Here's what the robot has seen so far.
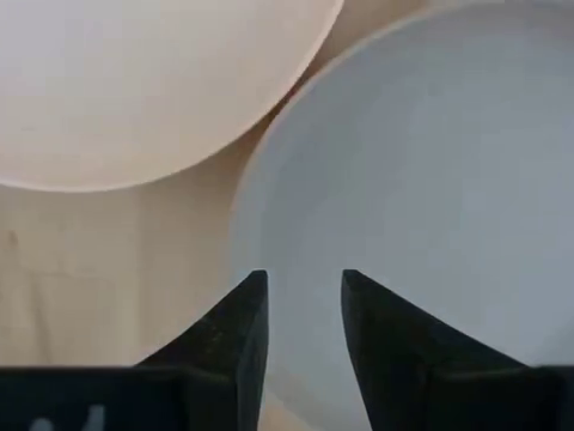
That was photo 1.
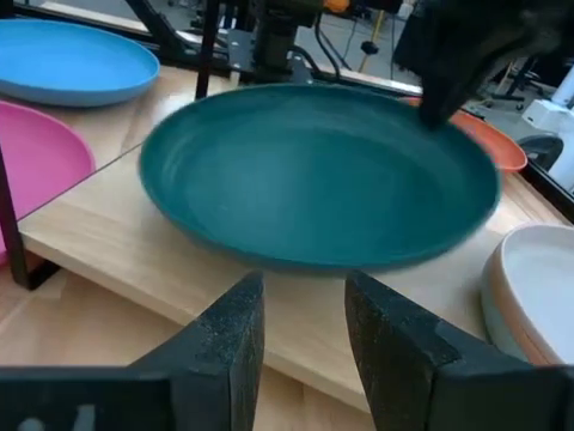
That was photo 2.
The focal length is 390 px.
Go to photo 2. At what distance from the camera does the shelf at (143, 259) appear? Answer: 20 cm
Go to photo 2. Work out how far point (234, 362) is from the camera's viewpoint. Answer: 6 cm
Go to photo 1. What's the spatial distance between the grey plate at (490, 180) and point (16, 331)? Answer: 20 cm
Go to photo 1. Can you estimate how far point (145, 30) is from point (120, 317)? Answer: 11 cm
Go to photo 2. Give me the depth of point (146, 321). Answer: 22 cm
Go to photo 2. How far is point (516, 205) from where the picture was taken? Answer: 47 cm
